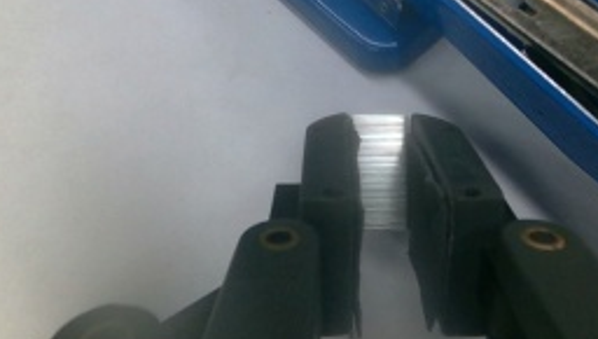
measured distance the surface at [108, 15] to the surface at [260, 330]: 12.1 cm.
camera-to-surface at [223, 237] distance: 12.8 cm.
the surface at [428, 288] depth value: 8.4 cm.
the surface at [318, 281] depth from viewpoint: 6.3 cm.
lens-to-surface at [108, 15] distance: 14.7 cm.
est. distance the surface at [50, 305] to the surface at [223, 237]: 4.5 cm.
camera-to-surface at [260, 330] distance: 5.6 cm.
